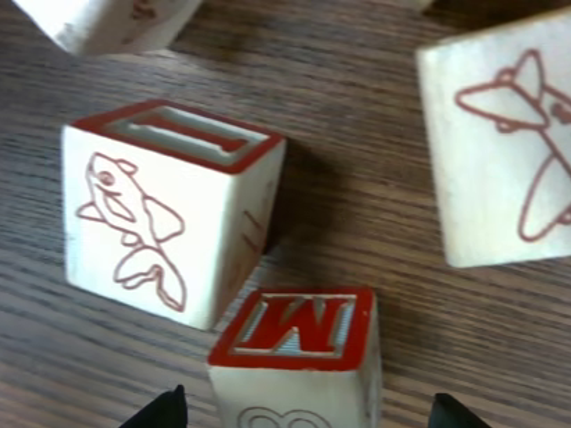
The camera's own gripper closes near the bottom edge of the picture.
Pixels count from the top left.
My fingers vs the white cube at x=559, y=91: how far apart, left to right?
right 1.2 in

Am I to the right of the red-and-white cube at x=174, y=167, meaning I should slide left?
yes

